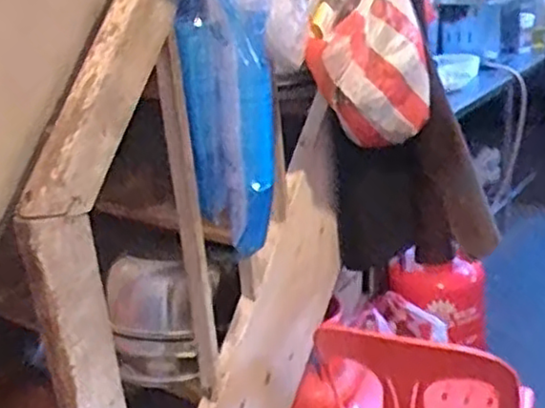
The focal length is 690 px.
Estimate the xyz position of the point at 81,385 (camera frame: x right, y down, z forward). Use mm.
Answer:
(-269, 255, 974)

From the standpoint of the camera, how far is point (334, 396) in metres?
1.561

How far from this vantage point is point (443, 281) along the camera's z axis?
198.8 cm

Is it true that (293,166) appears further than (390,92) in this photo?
Yes

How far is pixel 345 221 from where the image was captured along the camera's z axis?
142.8cm

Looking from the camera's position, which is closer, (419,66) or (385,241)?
(419,66)

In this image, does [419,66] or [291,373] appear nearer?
[419,66]

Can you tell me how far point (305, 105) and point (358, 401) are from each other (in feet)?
2.307

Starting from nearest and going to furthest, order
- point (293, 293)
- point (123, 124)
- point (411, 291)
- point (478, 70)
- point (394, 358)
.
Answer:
point (123, 124) < point (394, 358) < point (293, 293) < point (411, 291) < point (478, 70)

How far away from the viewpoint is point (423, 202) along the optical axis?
4.562ft

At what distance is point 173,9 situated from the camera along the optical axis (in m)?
0.987

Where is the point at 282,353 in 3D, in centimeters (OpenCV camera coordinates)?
(2.0, 29.0, 135.6)

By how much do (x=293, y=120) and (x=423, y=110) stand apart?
0.822 feet

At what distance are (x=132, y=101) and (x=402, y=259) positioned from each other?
116.4 centimetres

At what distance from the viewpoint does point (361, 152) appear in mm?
1352

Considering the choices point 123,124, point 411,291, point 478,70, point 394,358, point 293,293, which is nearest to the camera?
point 123,124

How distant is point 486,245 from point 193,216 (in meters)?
0.596

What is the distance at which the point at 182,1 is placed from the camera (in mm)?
989

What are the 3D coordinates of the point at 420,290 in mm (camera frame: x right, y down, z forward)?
(417, 242, 1960)

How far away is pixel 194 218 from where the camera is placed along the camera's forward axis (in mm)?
1140

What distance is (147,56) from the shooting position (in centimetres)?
95.9

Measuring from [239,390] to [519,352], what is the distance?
1.645 metres

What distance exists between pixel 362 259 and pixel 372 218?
0.094 m
